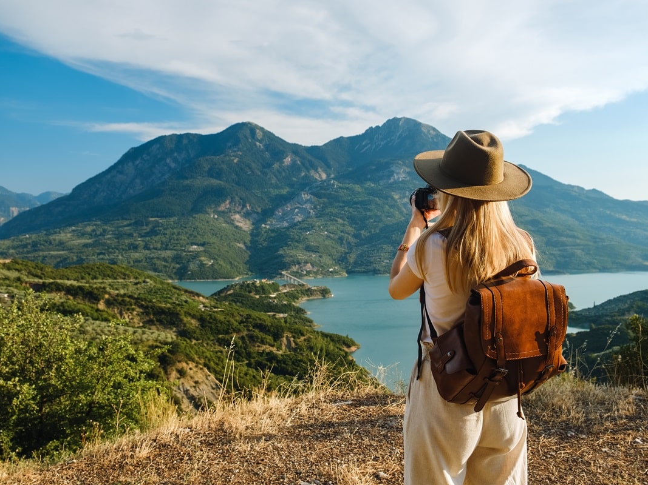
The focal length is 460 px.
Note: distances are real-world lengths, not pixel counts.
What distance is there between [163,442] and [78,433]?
3.10 m

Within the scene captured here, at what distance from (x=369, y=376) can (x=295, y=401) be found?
3.13 feet

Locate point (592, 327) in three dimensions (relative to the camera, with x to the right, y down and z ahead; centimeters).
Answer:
(1974, 624, 3389)

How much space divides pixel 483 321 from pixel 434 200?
0.47 meters

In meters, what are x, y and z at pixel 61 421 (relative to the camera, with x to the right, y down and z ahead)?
(-3.02, 2.06, 5.18)

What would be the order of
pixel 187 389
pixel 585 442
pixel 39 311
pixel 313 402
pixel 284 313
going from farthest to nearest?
pixel 284 313, pixel 187 389, pixel 39 311, pixel 313 402, pixel 585 442

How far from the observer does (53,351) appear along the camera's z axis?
5.71m

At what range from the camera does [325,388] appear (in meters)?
3.57

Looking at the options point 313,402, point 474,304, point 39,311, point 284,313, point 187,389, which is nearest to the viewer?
point 474,304

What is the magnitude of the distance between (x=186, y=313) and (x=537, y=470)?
3199 cm

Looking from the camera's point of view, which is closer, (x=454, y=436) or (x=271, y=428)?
(x=454, y=436)

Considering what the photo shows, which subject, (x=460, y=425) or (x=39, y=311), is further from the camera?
(x=39, y=311)

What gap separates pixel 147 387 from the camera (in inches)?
254

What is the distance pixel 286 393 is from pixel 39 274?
40.8 metres

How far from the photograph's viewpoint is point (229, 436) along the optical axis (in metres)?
2.64

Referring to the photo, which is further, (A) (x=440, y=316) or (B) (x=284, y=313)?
(B) (x=284, y=313)

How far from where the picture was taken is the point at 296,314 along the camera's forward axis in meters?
52.4

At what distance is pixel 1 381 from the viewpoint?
15.8 ft

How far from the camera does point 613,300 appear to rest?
4797 centimetres

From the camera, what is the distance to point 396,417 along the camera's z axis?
9.95ft

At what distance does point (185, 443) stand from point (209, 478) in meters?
0.46

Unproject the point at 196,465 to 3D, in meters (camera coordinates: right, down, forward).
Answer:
(-0.64, 1.11, 2.26)

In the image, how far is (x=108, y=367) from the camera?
588 centimetres
